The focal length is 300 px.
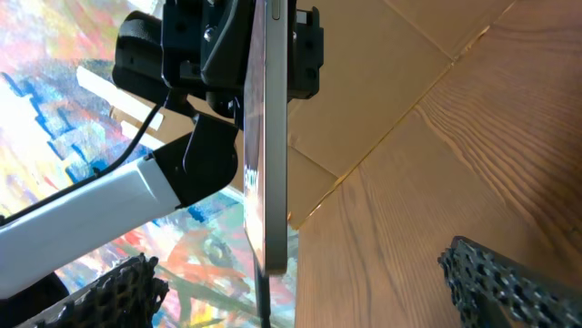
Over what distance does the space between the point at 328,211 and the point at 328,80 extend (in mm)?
327

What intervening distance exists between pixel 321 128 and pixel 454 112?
30.3 cm

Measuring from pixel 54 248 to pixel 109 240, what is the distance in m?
0.04

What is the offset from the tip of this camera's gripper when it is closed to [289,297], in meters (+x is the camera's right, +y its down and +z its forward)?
(0.005, 0.437, 0.937)

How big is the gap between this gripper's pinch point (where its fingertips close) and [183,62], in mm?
152

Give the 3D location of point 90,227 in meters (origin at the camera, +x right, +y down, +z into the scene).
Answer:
(-0.168, 0.055, 0.248)

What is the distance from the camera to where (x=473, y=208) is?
15.38 inches

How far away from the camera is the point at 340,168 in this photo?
79.7 cm

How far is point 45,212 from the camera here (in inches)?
9.38

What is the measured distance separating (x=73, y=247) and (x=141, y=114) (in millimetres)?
630

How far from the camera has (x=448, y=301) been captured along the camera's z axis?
34.6 cm

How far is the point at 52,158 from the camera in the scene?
0.89 meters

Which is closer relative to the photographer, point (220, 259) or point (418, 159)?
point (418, 159)

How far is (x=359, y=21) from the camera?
2.050 feet

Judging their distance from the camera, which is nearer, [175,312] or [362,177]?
[362,177]

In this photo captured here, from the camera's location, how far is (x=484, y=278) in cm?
7.3

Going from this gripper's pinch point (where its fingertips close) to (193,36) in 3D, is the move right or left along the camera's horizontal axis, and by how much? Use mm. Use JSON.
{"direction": "left", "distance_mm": 60}

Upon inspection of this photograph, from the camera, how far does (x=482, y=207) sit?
14.94 inches

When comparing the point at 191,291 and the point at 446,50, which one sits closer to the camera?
the point at 446,50

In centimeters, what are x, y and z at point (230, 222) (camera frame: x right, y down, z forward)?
(-18.0, 18.7, 92.1)

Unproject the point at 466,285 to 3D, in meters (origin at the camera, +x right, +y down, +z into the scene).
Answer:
(0.049, 0.034, 0.080)

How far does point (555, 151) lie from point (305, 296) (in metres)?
0.50

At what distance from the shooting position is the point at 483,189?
1.288 feet

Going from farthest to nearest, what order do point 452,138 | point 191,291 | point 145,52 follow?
point 191,291 > point 452,138 > point 145,52

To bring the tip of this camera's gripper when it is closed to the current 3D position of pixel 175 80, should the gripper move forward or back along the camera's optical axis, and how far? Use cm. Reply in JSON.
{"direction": "forward", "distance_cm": 9.2}

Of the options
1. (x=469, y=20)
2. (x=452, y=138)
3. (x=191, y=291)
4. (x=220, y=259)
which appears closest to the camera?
(x=452, y=138)

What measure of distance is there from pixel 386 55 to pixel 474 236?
437 mm
